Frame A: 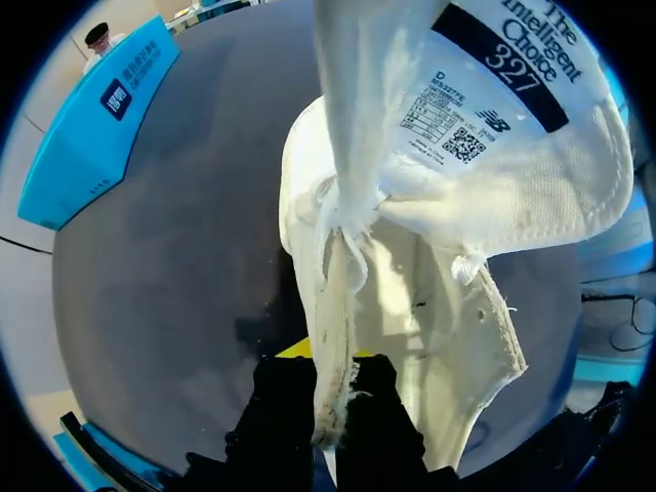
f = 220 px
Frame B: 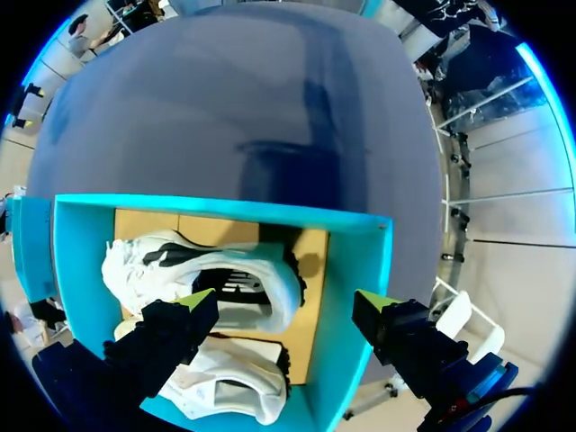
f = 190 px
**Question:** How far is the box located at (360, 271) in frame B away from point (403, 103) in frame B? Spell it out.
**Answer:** Thirty-five centimetres

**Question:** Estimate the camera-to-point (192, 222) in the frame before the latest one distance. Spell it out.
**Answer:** Seventeen centimetres

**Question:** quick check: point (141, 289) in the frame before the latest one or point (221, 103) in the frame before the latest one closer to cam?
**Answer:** Point (141, 289) in the frame before the latest one

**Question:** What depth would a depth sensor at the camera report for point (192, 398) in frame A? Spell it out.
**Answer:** Fourteen centimetres

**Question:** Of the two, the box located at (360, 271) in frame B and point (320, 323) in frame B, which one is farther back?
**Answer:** Point (320, 323) in frame B

